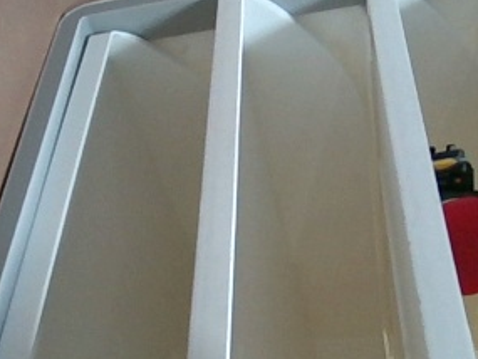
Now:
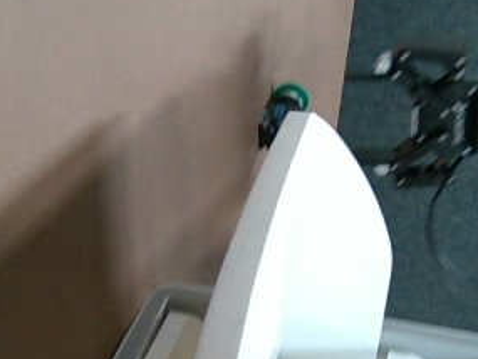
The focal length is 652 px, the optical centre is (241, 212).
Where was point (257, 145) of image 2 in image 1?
out of view
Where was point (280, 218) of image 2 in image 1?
out of view
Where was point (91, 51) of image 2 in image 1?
out of view
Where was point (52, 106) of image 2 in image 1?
out of view
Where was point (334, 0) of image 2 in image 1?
out of view
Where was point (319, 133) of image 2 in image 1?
out of view
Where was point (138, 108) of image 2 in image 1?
out of view
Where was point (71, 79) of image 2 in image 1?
out of view
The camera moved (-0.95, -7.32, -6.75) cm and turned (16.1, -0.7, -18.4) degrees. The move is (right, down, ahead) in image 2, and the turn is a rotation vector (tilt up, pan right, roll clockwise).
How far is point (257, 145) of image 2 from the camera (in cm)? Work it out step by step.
Match in image 1: out of view, so can't triangulate
Depth by eye ≈ 65.7 cm
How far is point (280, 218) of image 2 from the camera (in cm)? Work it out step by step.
Match in image 1: out of view, so can't triangulate
Depth by eye ≈ 20.7 cm
